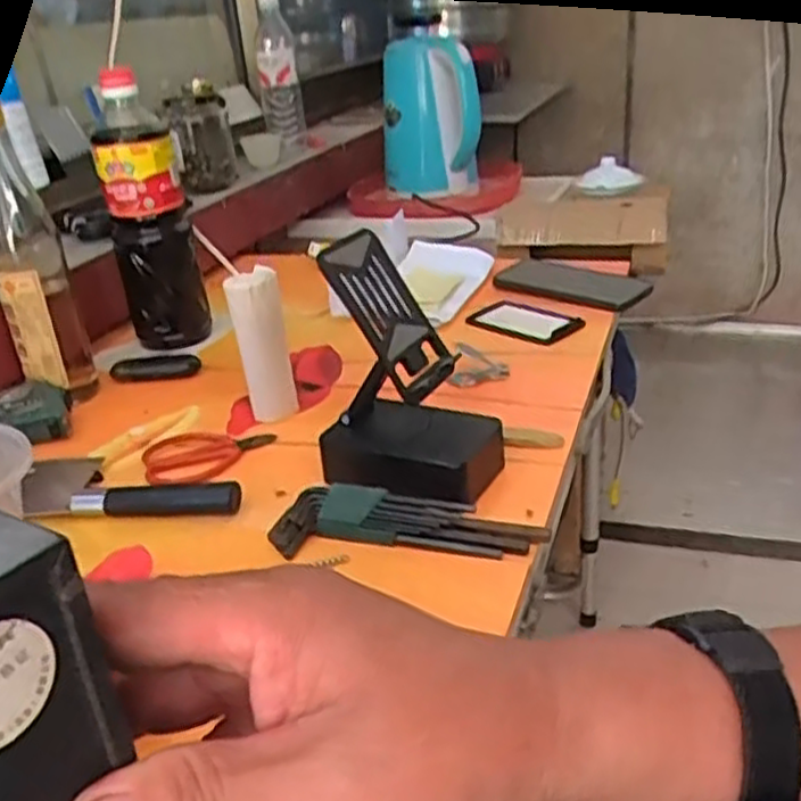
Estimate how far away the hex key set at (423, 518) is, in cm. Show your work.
Edges: (266, 534), (547, 530)
True span across the view ~ 18.3 cm
Apparent span = sqrt((547 - 266)**2 + (534 - 530)**2) = 281 px
Focal length ~ 850 px
Depth = focal length * true span / apparent span = 850 * 18.3 / 281 = 55.4 cm
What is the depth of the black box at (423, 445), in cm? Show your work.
Edges: (319, 437), (504, 466)
True span across the view ~ 13.7 cm
Apparent span = sqrt((504 - 319)**2 + (466 - 437)**2) = 187 px
Depth = focal length * true span / apparent span = 850 * 13.7 / 187 = 62.3 cm
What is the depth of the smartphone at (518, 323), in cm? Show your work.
Edges: (466, 320), (584, 325)
True span across the view ~ 12.1 cm
Apparent span = sqrt((584 - 466)**2 + (325 - 320)**2) = 118 px
Depth = focal length * true span / apparent span = 850 * 12.1 / 118 = 87.2 cm
